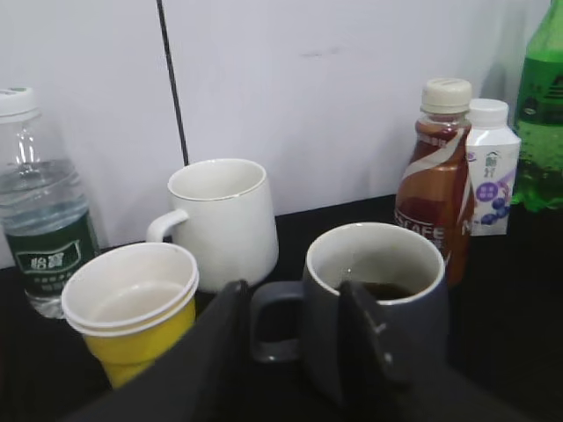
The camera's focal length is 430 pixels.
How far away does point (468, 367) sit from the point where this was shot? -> Estimated at 27.3 cm.
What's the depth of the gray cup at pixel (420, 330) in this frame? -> That's 22.3 cm.
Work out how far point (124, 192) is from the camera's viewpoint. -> 41.0 cm or so.
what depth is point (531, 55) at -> About 41.0 cm from the camera.
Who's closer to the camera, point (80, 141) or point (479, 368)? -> Point (479, 368) is nearer the lens.
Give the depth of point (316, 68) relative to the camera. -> Somewhere near 41.6 cm.
